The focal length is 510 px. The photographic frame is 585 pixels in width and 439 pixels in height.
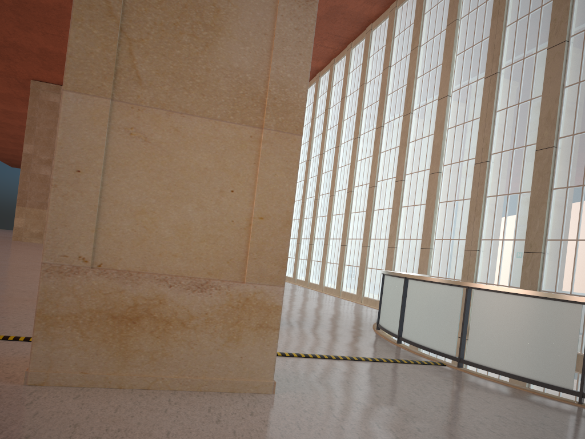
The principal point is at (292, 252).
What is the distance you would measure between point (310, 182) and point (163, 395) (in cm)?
3616

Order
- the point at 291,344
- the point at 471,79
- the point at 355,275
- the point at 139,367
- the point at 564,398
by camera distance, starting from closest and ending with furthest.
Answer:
the point at 139,367, the point at 564,398, the point at 291,344, the point at 471,79, the point at 355,275

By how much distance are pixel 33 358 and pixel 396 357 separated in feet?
23.5

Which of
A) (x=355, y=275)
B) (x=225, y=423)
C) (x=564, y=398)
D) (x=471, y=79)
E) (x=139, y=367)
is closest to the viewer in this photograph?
(x=225, y=423)

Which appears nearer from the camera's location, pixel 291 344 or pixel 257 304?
pixel 257 304

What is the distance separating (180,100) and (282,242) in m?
2.24

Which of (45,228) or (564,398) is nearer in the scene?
(45,228)

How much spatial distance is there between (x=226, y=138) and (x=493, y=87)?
1670 cm

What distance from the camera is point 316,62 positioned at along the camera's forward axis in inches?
1576

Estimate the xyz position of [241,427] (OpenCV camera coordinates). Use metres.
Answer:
(-0.55, 1.87, 5.39)

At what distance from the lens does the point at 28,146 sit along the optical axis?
5437 cm

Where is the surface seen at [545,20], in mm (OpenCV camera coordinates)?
(8904, -8160, 17806)

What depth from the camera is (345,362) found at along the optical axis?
31.5 feet

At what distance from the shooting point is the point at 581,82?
1594 centimetres

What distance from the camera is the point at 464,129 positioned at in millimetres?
21676

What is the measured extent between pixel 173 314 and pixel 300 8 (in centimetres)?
440

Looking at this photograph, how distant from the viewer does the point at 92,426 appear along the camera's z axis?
493 cm

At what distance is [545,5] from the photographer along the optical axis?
17.9 metres

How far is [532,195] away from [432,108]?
29.1 ft

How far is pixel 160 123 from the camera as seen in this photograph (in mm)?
6373

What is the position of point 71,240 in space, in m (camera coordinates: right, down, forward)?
(-2.66, -0.14, 6.08)

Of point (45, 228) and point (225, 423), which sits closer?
point (225, 423)

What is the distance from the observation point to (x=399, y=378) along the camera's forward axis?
8.71 m
